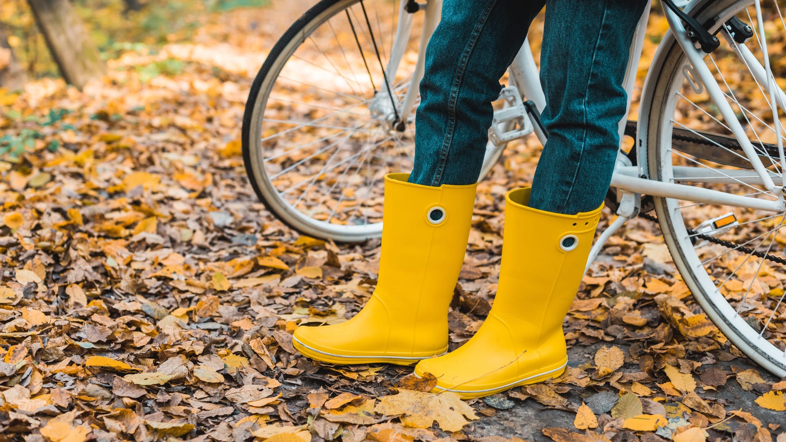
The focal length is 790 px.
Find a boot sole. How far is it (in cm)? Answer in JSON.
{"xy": [507, 386], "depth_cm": 137.5}
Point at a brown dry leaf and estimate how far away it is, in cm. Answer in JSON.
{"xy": [428, 409], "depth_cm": 131.0}
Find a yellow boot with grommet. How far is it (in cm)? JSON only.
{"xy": [522, 304], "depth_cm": 135.2}
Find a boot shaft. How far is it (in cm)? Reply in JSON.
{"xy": [542, 262], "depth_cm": 131.7}
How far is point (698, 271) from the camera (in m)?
1.498
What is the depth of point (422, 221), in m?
1.359
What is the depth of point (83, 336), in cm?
147.1
